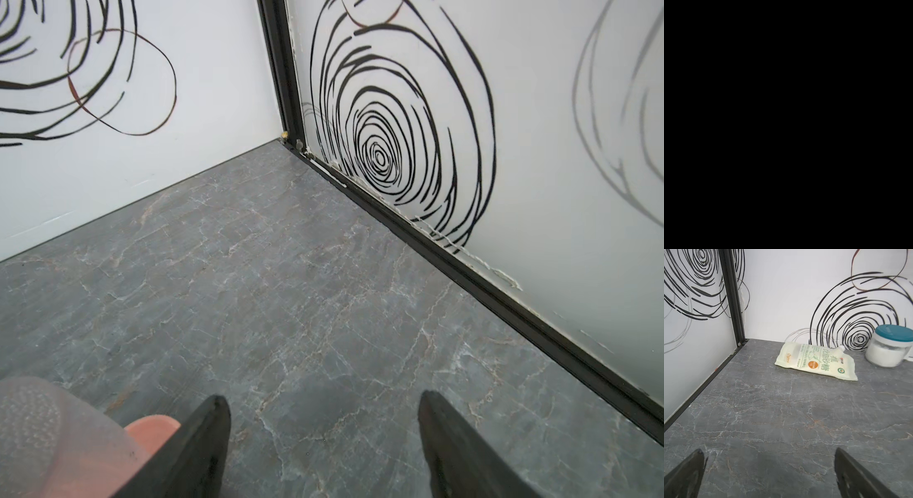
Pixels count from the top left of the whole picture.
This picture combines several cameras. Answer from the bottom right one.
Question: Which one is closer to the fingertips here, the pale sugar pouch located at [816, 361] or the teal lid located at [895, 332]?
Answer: the pale sugar pouch

